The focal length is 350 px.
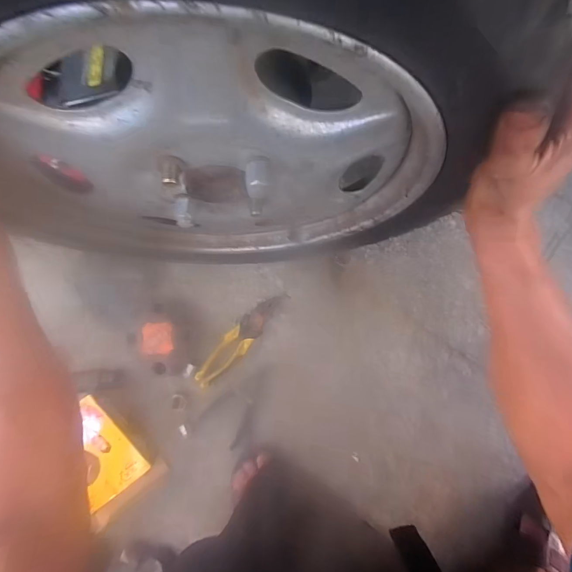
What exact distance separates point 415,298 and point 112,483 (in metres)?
0.584

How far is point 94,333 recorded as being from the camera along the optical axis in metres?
0.619

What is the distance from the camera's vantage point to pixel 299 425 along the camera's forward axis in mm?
587

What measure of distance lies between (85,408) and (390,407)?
1.631 ft

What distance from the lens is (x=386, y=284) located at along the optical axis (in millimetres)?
585

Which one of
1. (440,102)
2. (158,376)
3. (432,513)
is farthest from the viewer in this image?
(158,376)

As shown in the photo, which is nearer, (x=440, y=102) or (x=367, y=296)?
(x=440, y=102)

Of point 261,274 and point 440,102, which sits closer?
point 440,102

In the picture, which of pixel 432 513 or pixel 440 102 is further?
pixel 432 513

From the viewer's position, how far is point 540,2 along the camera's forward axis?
141mm

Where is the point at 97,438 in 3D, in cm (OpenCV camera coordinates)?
(-31.1, 25.1, 56.4)

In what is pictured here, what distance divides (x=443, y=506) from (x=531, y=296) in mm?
403

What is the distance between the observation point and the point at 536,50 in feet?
0.529

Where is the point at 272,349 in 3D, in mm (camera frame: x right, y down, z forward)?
(-23, 111, 603)

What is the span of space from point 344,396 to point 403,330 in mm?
151

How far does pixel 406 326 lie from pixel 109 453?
533 mm

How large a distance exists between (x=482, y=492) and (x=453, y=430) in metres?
0.087

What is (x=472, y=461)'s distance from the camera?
0.518m

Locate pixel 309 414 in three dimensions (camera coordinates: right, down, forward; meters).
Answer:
(0.040, 0.219, 0.590)

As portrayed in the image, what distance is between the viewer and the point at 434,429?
545mm

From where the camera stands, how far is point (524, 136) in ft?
0.650

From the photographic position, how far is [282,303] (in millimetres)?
609

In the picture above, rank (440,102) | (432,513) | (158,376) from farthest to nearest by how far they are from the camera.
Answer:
(158,376), (432,513), (440,102)
